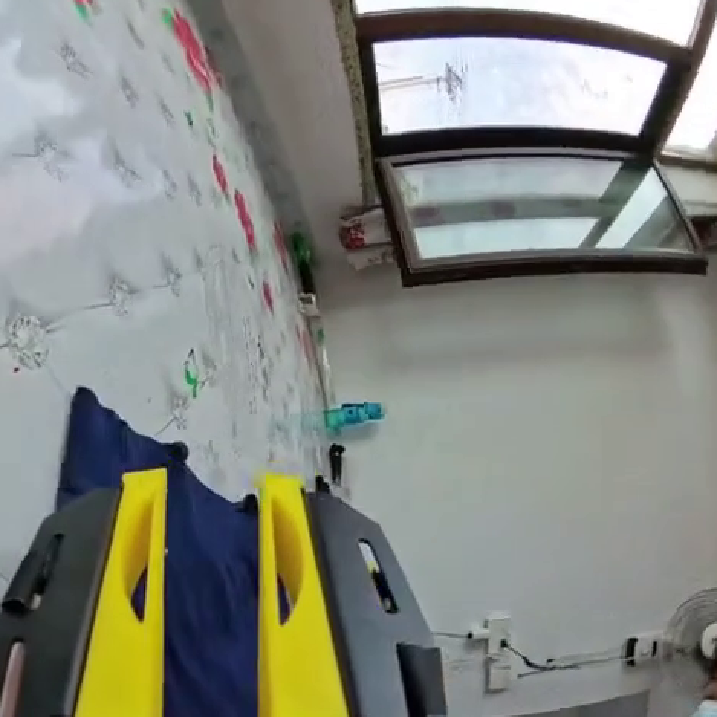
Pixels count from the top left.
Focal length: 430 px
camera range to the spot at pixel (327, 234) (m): 2.07
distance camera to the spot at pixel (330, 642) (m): 0.07
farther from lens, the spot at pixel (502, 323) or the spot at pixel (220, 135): spot at pixel (502, 323)
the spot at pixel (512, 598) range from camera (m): 1.61
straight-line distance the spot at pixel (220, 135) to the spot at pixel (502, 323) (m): 1.49
